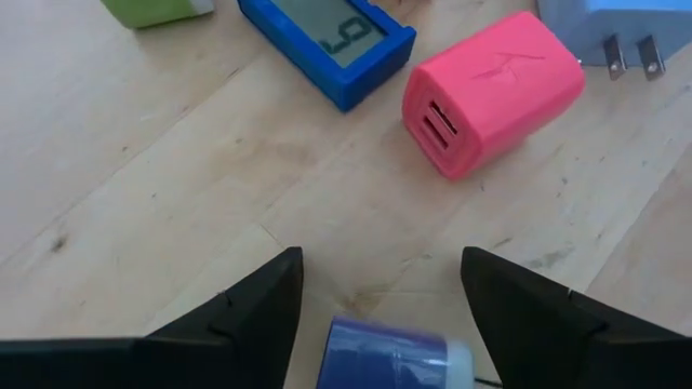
L/R offset from the jaws to the light-blue plug located at x=606, y=30: right 7.6 cm
L/R offset from the jaws to the pink block located at x=492, y=92: right 2.8 cm
gripper approach offset of the light-blue plug located at x=606, y=30: 3.3 cm
